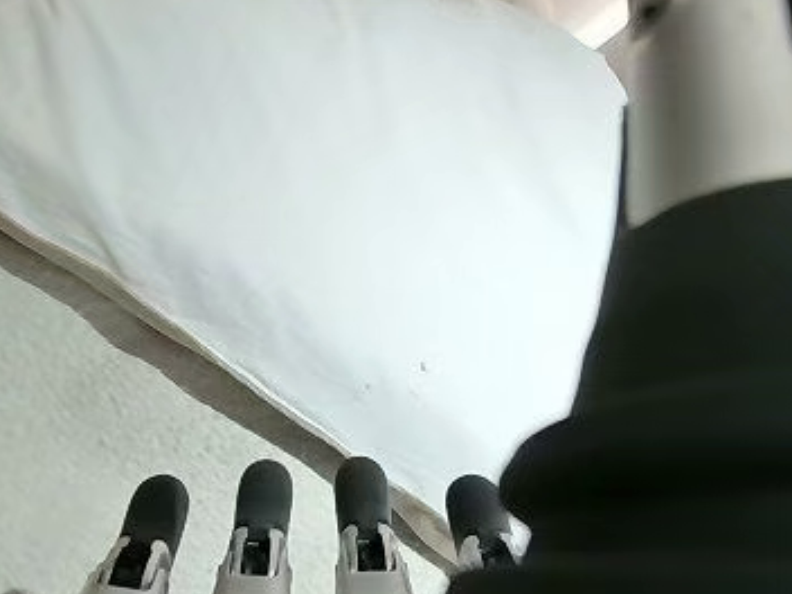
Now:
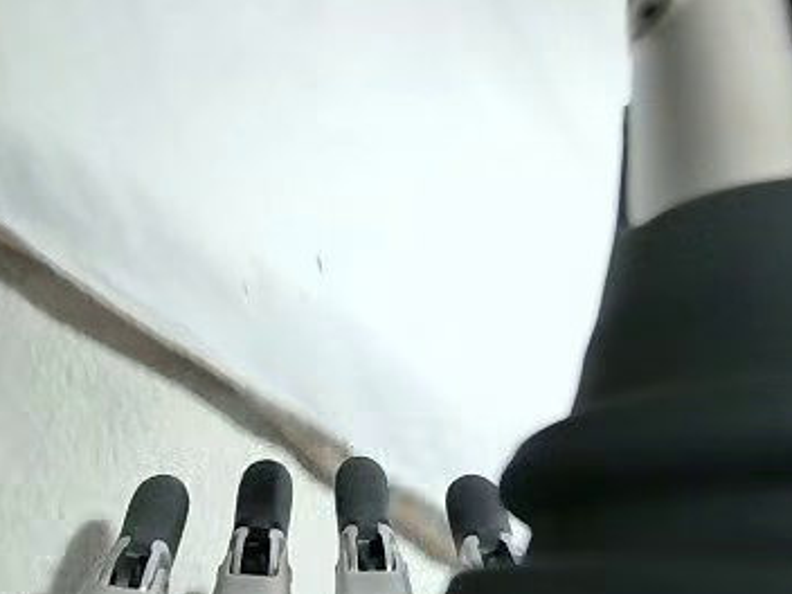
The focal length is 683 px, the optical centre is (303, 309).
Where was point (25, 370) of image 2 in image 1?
[168, 437]
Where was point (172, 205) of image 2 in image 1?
[293, 300]
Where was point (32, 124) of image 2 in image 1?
[175, 223]
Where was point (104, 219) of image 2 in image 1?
[238, 310]
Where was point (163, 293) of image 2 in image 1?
[286, 376]
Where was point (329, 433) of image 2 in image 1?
[424, 499]
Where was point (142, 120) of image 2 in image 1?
[264, 221]
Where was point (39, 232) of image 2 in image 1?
[180, 318]
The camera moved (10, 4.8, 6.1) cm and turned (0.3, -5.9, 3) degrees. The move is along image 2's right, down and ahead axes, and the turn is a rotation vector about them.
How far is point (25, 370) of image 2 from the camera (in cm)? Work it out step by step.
Match in image 1: (168, 437)
Lens distortion: small
Corrected for the turn = (168, 437) rotated by (-0.3, 5.9, -3) degrees = (247, 444)
Parallax in x = 247 − 25 = 222 px
Pixels from centre = 247 − 303 = -56 px
Depth = (focal length × move right − pixels from centre × move ahead) / parallax = (683 × 10 − (-56) × 6.1) / 222 = (6830 − (-341.6)) / 222 = 7171.6 / 222 = 32.3 cm
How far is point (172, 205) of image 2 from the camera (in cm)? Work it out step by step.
Match in image 1: (293, 300)
Lens distortion: small
Corrected for the turn = (293, 300) rotated by (-0.3, 5.9, -3) degrees = (363, 302)
Parallax in x = 363 − 172 = 191 px
Pixels from centre = 363 − 303 = 60 px
Depth = (focal length × move right − pixels from centre × move ahead) / parallax = (683 × 10 − 60 × 6.1) / 191 = (6830 − 366) / 191 = 6464 / 191 = 33.8 cm
